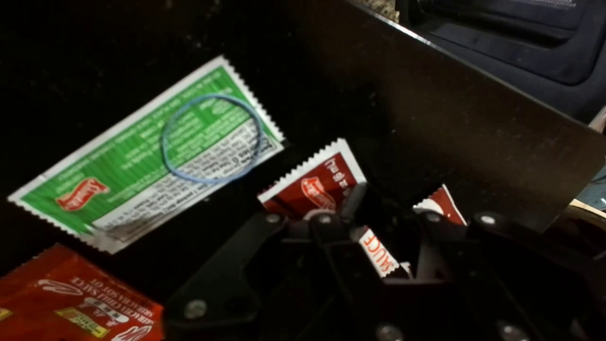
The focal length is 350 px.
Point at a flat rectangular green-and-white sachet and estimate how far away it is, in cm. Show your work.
Position in the image: (147, 158)
Edge pixels: (62, 229), (255, 99)
Apparent size = √((255 - 62)² + (229 - 99)²) = 233 px
Physical size ≈ 9.5 cm
Depth = focal length × physical size / apparent size = 350 × 9.5 / 233 = 14.3 cm
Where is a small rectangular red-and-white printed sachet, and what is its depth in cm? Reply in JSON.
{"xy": [310, 182], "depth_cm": 15.3}
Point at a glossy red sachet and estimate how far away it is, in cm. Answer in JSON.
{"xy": [80, 298], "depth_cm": 15.6}
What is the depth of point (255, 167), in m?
0.145
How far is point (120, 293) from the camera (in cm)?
16.0
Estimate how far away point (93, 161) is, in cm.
12.8
